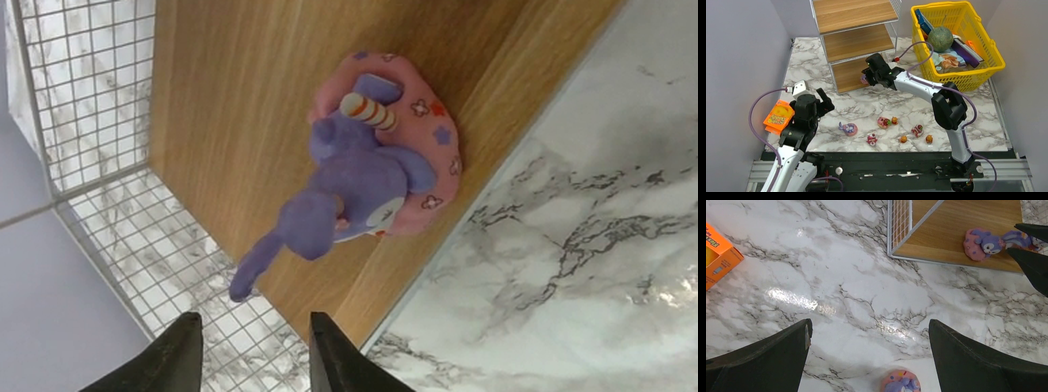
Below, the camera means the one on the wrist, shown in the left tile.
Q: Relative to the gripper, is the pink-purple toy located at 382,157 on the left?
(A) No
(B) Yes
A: A
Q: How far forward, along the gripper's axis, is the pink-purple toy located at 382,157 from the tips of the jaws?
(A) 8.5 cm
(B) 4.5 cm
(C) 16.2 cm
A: B
